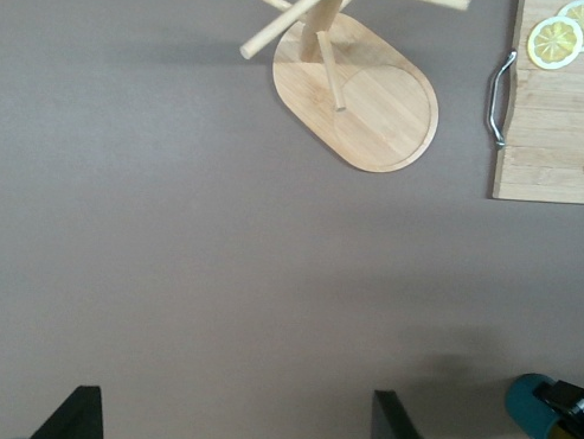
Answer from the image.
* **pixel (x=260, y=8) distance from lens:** 55.8 centimetres.
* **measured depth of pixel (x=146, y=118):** 56.4 centimetres.
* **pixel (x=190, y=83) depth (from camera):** 56.2 centimetres.
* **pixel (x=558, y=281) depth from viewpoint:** 61.8 centimetres.
